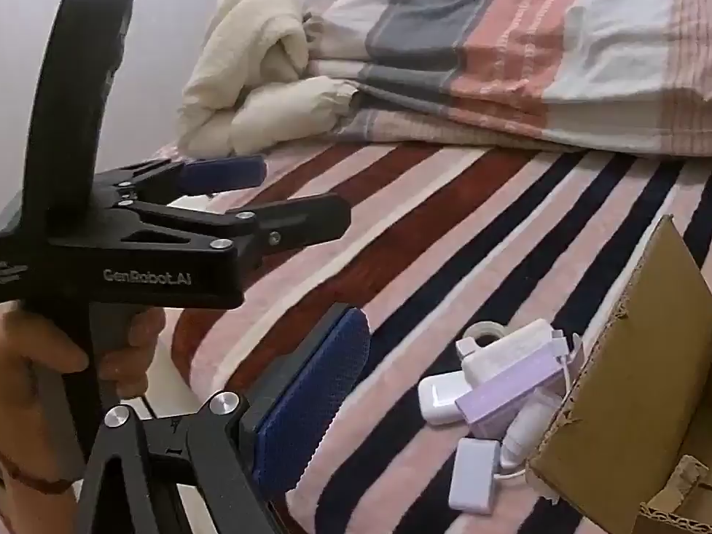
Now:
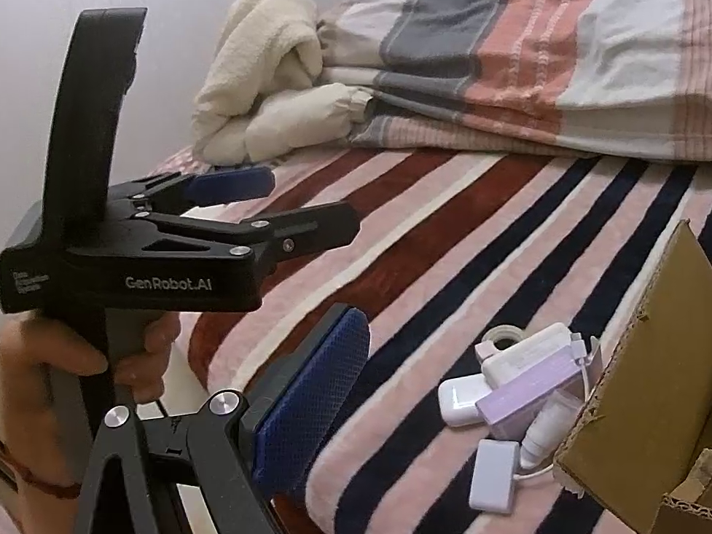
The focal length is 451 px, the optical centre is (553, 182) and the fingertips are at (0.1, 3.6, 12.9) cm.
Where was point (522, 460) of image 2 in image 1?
[502, 459]
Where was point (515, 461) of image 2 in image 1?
[496, 460]
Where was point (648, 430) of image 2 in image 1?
[632, 430]
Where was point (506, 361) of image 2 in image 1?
[487, 358]
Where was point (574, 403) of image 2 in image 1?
[555, 402]
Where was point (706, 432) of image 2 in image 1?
[690, 435]
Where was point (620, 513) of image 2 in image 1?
[598, 520]
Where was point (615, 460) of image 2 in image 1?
[592, 464]
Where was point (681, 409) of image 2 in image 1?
[662, 412]
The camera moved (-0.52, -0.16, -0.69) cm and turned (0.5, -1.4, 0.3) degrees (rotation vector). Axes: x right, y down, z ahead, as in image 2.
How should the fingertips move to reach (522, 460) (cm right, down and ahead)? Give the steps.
In image 1: (502, 459)
Lens distortion: too large to triangulate
Estimated depth ≈ 27.1 cm
Right of the camera ≈ -2.2 cm
Down from the camera ≈ 19.4 cm
Offset = (right, down, depth) − fingertips = (-2.2, 19.4, 27.1) − (0.1, 3.6, 12.9) = (-2.3, 15.8, 14.2) cm
Between the fingers? no
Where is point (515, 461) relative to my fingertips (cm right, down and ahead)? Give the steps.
In image 1: (496, 460)
Lens distortion: too large to triangulate
Estimated depth ≈ 26.6 cm
Right of the camera ≈ -2.6 cm
Down from the camera ≈ 19.2 cm
Offset = (right, down, depth) − fingertips = (-2.6, 19.2, 26.6) − (0.1, 3.6, 12.9) = (-2.7, 15.6, 13.7) cm
Between the fingers? no
